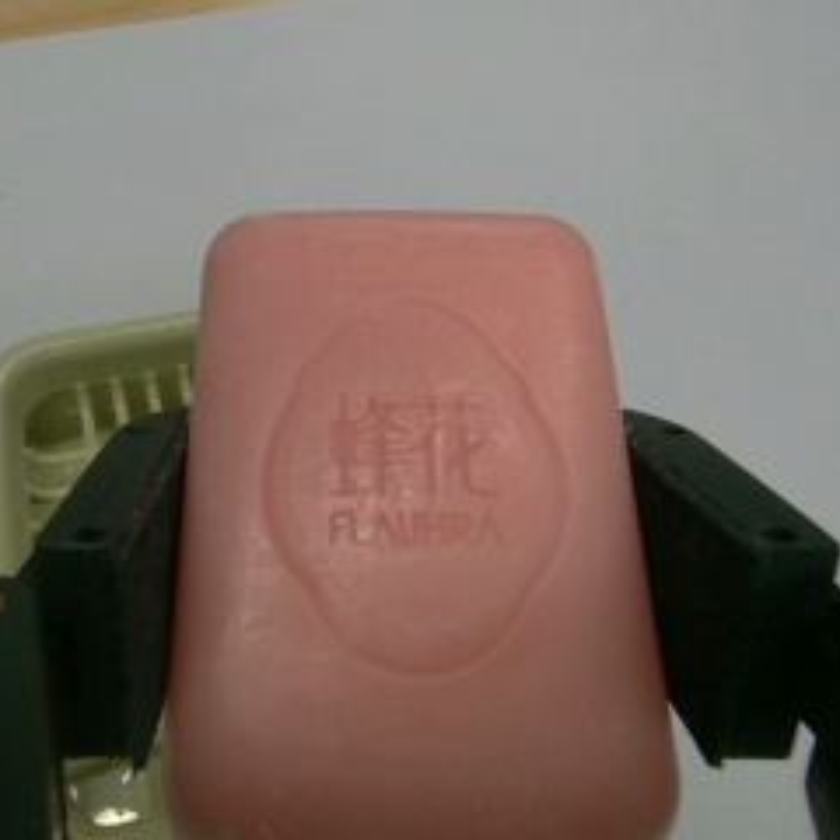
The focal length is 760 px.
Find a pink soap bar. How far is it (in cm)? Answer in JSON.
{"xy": [421, 691], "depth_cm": 6.8}
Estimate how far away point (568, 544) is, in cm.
7.4
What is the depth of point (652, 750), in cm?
7.0
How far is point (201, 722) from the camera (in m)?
0.07
